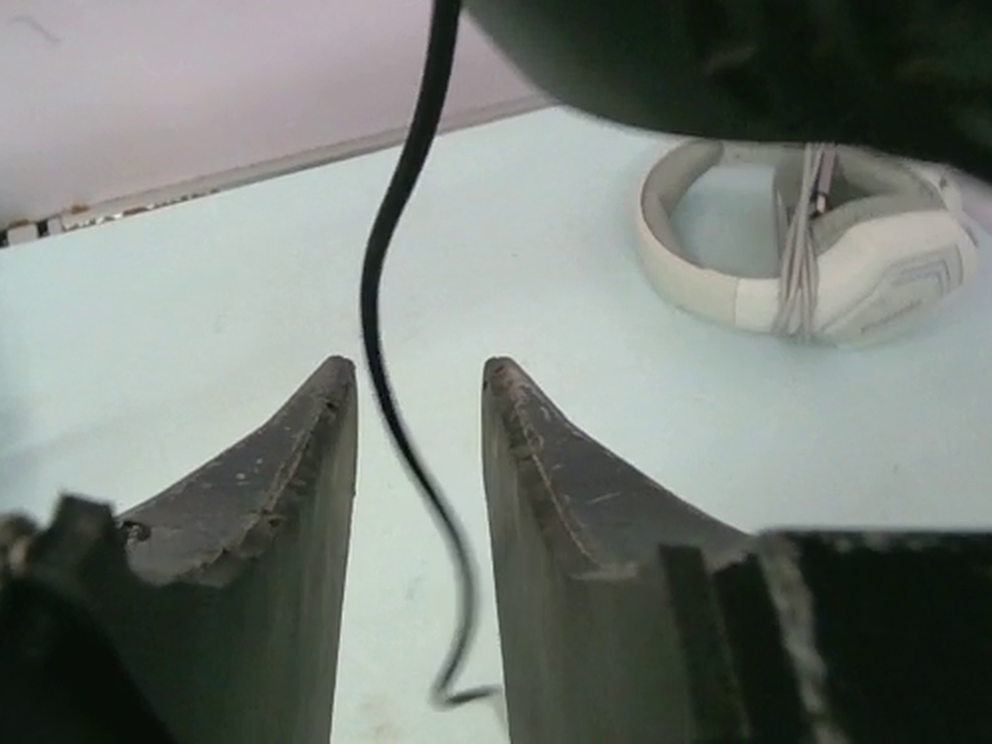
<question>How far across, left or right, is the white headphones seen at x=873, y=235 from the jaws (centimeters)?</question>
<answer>26.5 centimeters to the right.</answer>
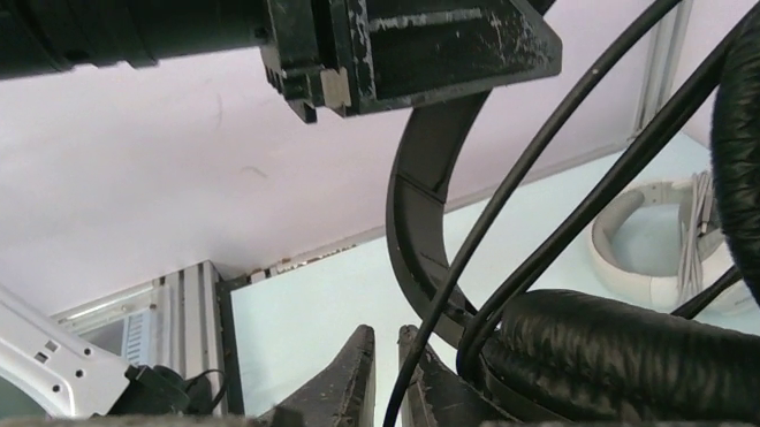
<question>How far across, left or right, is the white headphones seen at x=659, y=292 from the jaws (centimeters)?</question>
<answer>27.7 centimeters to the right.</answer>
